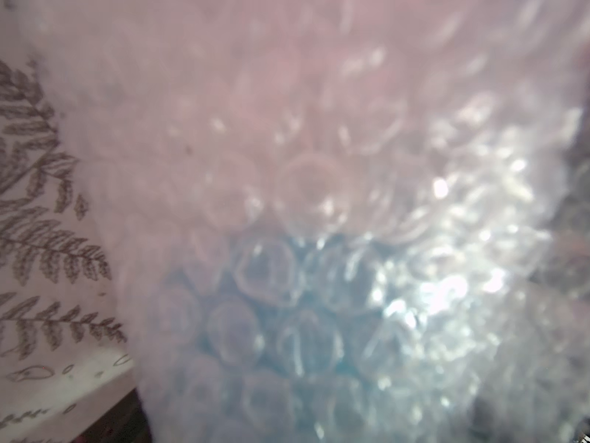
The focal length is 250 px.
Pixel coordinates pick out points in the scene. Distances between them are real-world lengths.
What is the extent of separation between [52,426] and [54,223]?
0.061 m

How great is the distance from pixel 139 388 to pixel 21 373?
3.4cm

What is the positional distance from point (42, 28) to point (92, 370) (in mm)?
95

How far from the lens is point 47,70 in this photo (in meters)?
0.071

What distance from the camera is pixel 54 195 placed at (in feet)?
0.246

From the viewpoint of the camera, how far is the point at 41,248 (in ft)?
0.245

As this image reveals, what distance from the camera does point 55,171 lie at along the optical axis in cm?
7.5

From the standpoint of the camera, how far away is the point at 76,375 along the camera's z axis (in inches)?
3.21

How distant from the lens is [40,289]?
75 mm

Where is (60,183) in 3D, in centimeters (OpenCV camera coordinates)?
(-6.8, -1.0, 7.5)

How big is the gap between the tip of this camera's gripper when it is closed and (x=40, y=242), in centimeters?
9.3

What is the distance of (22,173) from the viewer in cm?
7.1

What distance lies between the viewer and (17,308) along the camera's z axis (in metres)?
0.073

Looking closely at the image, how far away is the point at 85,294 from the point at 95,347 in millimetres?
17

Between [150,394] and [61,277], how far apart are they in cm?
4.2

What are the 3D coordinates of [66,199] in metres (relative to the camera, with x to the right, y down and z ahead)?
(-0.067, -0.006, 0.076)

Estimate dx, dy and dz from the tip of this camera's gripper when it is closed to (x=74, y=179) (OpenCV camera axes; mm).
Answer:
(-70, -64, -17)

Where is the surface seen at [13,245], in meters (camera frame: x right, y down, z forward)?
(-0.078, 0.006, 0.072)

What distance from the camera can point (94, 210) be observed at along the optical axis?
3.09 inches
